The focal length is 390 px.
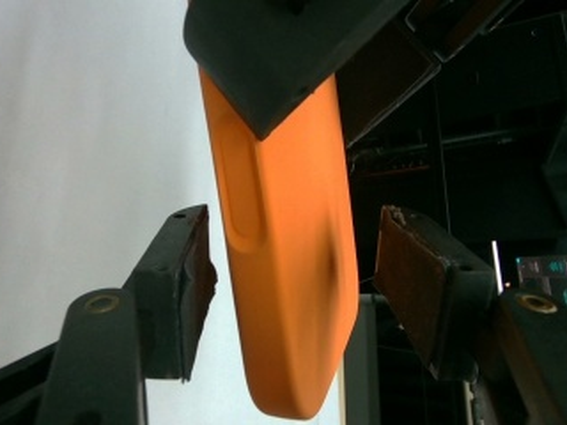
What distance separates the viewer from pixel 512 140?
1.836 m

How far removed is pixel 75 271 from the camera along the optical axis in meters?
0.163

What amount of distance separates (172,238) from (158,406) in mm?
157

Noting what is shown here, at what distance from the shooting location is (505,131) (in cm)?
184.0

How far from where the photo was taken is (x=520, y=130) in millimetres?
1787

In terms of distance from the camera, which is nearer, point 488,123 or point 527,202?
point 527,202

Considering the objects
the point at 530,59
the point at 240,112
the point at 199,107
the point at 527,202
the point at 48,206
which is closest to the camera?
the point at 240,112

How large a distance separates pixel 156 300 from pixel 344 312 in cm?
6.0

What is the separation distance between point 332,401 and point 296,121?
40.4 cm

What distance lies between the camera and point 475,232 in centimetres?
154.1

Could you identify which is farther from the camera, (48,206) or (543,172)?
(543,172)

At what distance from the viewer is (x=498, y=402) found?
66 mm

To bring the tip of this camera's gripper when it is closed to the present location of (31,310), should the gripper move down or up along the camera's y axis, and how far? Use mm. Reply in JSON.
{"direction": "down", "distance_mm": 30}

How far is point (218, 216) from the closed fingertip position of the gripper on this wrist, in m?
0.162

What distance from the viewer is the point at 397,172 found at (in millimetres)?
2053

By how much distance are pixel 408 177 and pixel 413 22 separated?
194.3 cm

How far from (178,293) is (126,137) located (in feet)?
0.505

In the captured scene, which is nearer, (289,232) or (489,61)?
(289,232)

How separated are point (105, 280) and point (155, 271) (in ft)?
0.417

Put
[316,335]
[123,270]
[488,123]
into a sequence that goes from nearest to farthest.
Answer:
[316,335], [123,270], [488,123]

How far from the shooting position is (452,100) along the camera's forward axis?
144.1 cm

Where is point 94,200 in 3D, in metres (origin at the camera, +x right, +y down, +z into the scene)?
(-0.089, -0.005, 0.176)

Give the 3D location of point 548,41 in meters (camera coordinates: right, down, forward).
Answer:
(0.899, -0.583, 1.352)

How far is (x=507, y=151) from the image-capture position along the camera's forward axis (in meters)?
1.849

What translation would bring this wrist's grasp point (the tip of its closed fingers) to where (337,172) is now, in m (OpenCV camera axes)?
(0.013, -0.020, 0.005)

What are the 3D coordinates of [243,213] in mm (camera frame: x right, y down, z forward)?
(-7, 0, 71)

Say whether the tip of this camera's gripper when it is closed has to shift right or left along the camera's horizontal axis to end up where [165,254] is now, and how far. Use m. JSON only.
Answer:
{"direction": "left", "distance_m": 0.026}
